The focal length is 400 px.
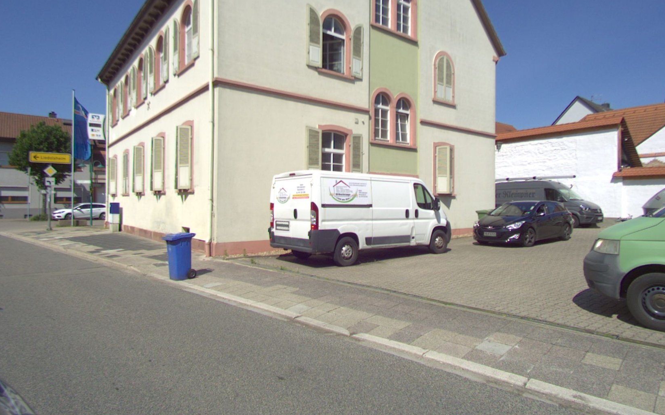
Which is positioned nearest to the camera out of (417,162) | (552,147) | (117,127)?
(417,162)

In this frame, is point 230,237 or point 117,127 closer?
point 230,237

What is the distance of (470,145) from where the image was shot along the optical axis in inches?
693

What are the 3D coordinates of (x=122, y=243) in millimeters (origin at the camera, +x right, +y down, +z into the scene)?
(-7811, 1306, 15070)

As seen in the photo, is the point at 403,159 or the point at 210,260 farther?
the point at 403,159

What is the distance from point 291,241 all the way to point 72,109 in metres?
22.9

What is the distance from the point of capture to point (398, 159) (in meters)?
14.8

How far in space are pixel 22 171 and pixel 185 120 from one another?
98.6 feet

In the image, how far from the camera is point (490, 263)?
9.67m

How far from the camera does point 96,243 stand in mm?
15467

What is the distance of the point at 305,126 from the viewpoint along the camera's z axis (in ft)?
40.0

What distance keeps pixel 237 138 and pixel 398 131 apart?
6.80 m

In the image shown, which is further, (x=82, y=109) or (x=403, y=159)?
(x=82, y=109)

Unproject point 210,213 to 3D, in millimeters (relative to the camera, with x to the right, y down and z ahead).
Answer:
(-3195, 138, 10578)

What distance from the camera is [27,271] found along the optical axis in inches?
374

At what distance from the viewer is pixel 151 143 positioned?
14418mm

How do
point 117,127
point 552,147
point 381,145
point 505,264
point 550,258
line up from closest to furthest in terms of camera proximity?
1. point 505,264
2. point 550,258
3. point 381,145
4. point 117,127
5. point 552,147

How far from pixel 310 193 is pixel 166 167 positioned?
286 inches

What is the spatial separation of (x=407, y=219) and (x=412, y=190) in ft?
2.65

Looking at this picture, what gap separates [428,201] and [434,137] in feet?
17.8

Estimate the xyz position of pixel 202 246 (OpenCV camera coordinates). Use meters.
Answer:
(-3.52, 1.03, 11.01)

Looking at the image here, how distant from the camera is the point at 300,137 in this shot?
1206 cm

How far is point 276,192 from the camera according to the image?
33.3ft
